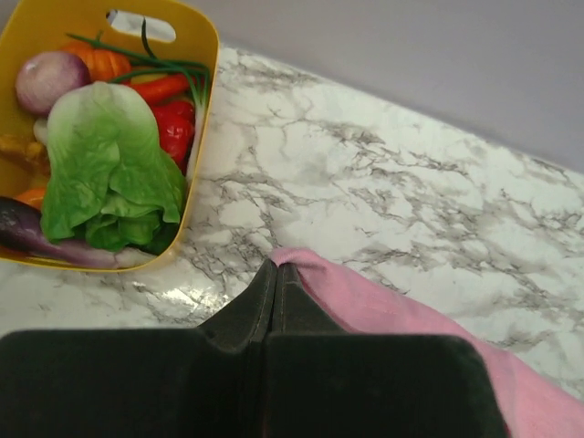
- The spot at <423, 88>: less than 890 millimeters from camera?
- Yes.
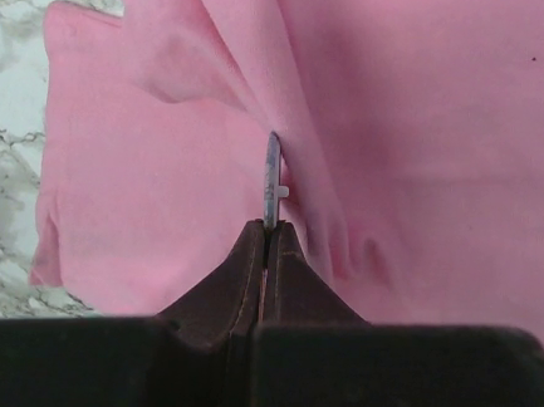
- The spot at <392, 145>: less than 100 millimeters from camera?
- No.
